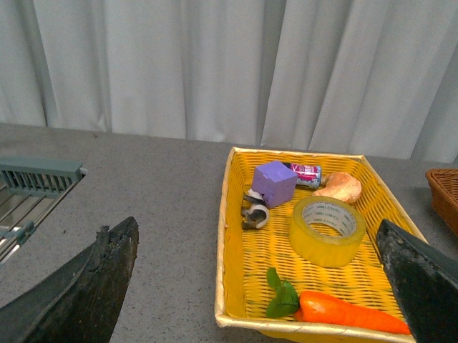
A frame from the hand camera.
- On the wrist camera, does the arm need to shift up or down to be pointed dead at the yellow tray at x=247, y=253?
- down
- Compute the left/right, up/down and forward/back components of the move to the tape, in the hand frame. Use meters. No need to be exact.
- 0.13 m right, then 0.23 m down, then 0.22 m forward
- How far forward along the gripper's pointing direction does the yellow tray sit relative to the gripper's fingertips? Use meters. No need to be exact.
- 0.24 m
